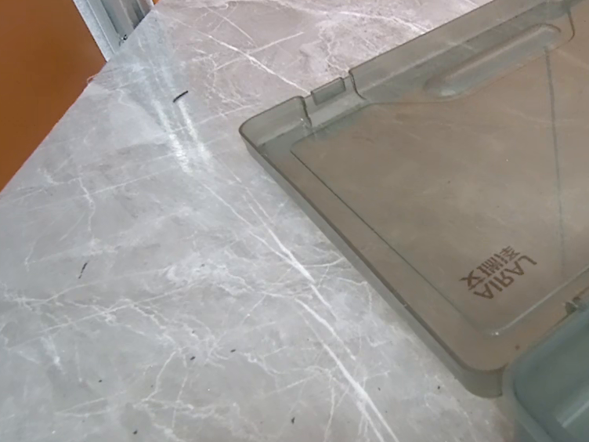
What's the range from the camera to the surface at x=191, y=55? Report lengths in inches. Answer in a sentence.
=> The surface at x=191, y=55 lies at roughly 15.3 in from the camera.
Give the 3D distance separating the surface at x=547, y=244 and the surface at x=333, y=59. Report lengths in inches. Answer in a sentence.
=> In the real scene, the surface at x=547, y=244 and the surface at x=333, y=59 are separated by 7.5 in, point to point.
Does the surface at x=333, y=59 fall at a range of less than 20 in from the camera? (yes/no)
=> Yes.
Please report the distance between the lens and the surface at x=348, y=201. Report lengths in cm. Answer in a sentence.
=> Along the camera's viewing axis, the surface at x=348, y=201 is 24.8 cm out.
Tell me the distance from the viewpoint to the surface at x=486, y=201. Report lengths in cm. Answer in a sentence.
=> Along the camera's viewing axis, the surface at x=486, y=201 is 22.9 cm out.
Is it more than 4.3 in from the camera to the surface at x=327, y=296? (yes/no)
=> Yes.
